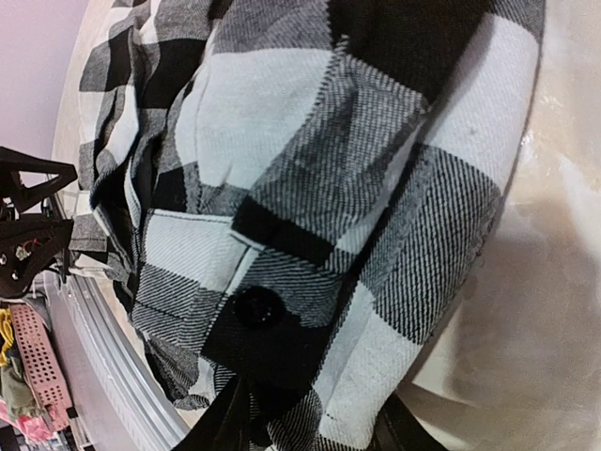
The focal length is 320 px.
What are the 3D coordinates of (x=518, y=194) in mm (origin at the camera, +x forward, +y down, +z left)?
(68, -8, -55)

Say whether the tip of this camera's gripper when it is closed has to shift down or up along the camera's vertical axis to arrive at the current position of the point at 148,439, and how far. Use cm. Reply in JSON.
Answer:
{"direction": "down", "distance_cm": 14.4}

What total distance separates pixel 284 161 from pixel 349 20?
35 mm

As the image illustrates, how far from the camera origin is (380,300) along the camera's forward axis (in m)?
0.068

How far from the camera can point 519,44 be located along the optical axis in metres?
0.053

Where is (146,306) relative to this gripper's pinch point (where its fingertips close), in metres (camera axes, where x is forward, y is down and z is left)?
(0.003, -0.025, 0.053)

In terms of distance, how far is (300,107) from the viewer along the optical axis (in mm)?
68

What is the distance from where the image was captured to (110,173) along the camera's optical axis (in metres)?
0.155

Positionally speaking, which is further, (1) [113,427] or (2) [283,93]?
(1) [113,427]

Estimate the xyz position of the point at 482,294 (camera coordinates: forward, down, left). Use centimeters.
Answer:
(7.5, 1.9, -4.8)

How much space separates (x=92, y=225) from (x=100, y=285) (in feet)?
0.358

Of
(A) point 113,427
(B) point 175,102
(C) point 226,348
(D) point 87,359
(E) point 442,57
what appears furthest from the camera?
(D) point 87,359

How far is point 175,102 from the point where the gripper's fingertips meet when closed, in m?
0.127

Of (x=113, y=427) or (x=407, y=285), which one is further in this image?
(x=113, y=427)

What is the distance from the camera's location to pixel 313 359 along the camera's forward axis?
0.082m

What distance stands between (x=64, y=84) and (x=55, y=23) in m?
0.122

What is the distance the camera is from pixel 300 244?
0.242ft

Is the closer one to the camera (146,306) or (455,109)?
(455,109)

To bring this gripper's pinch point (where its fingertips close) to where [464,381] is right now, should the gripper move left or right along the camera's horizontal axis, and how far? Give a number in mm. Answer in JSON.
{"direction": "right", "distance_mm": 45}

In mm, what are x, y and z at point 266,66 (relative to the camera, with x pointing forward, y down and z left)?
(71, -38, 9)

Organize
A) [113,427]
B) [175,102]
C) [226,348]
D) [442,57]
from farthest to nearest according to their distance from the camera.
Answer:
[113,427], [175,102], [226,348], [442,57]

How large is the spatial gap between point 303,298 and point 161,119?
0.358ft

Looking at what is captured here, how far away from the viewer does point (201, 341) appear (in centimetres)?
8.6

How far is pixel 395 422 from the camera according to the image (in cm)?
6.3

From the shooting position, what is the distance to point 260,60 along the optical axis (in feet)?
0.234

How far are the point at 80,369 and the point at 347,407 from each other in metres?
0.518
